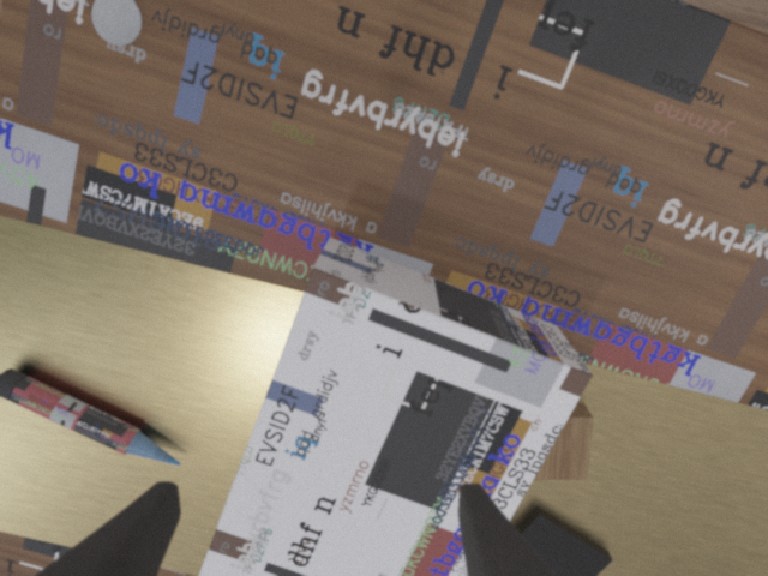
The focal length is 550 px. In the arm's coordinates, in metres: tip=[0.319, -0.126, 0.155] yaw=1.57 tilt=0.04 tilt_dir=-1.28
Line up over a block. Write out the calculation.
Block: pixel (570, 449)
Where the gripper would land: (356, 326)
Error right in the image: about 0.127 m
Error up in the image: about -0.097 m
Image right, in the arm's axes = (cos(yaw), sin(yaw)) = (cos(1.57), sin(1.57)) = (0.001, 1.000)
Image up, in the arm's axes = (-sin(yaw), cos(yaw)) = (-1.000, 0.001)
Move = error right * image right + error up * image up = 0.127 * (0.001, 1.000) + (-0.097) * (-1.000, 0.001) = (0.097, 0.127) m
Goal = tip + move = (0.319, -0.126) + (0.097, 0.127) = (0.416, 0.001) m
Distance to move = sqrt(0.097^2 + 0.127^2) = 0.160 m
Lined up before the move (within 0.02 m)? 0.160 >= 0.02, so no
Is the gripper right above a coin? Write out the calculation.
Coin: pixel (118, 21)
Where the gripper would land: (356, 326)
Error right in the image: about -0.129 m
Error up in the image: about 0.141 m
Image right, in the arm's axes = (cos(yaw), sin(yaw)) = (cos(1.57), sin(1.57)) = (0.001, 1.000)
Image up, in the arm's axes = (-sin(yaw), cos(yaw)) = (-1.000, 0.001)
Move = error right * image right + error up * image up = -0.129 * (0.001, 1.000) + 0.141 * (-1.000, 0.001) = (-0.141, -0.129) m
Goal = tip + move = (0.319, -0.126) + (-0.141, -0.129) = (0.178, -0.255) m
Distance to move = sqrt((-0.141)^2 + (-0.129)^2) = 0.191 m
Lined up (within 0.02 m)? 0.191 >= 0.02, so no
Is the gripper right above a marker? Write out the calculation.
Marker: pixel (78, 417)
Where the gripper would land: (356, 326)
Error right in the image: about -0.177 m
Error up in the image: about -0.085 m
Image right, in the arm's axes = (cos(yaw), sin(yaw)) = (cos(1.57), sin(1.57)) = (0.001, 1.000)
Image up, in the arm's axes = (-sin(yaw), cos(yaw)) = (-1.000, 0.001)
Move = error right * image right + error up * image up = -0.177 * (0.001, 1.000) + (-0.085) * (-1.000, 0.001) = (0.085, -0.177) m
Goal = tip + move = (0.319, -0.126) + (0.085, -0.177) = (0.404, -0.303) m
Distance to move = sqrt(0.085^2 + (-0.177)^2) = 0.196 m
Lined up (within 0.02 m)? 0.196 >= 0.02, so no
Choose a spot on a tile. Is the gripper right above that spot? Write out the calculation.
Tile: pixel (563, 545)
Where the gripper would land: (356, 326)
Error right in the image: about 0.134 m
Error up in the image: about -0.177 m
Image right, in the arm's axes = (cos(yaw), sin(yaw)) = (cos(1.57), sin(1.57)) = (0.001, 1.000)
Image up, in the arm's axes = (-sin(yaw), cos(yaw)) = (-1.000, 0.001)
Move = error right * image right + error up * image up = 0.134 * (0.001, 1.000) + (-0.177) * (-1.000, 0.001) = (0.177, 0.134) m
Goal = tip + move = (0.319, -0.126) + (0.177, 0.134) = (0.496, 0.008) m
Distance to move = sqrt(0.177^2 + 0.134^2) = 0.222 m
Lined up (within 0.02 m)? 0.222 >= 0.02, so no
